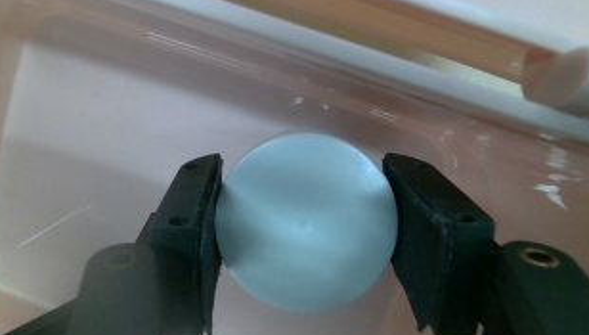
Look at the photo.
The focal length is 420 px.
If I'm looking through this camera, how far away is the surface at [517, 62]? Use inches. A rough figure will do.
roughly 3 inches
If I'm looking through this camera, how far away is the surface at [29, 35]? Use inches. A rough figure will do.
roughly 7 inches
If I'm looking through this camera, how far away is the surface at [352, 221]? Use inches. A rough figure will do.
roughly 4 inches
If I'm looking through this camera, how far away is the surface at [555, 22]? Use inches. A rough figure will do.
roughly 3 inches
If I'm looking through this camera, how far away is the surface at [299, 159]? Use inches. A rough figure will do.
roughly 4 inches
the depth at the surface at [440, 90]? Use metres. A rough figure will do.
roughly 0.06 metres
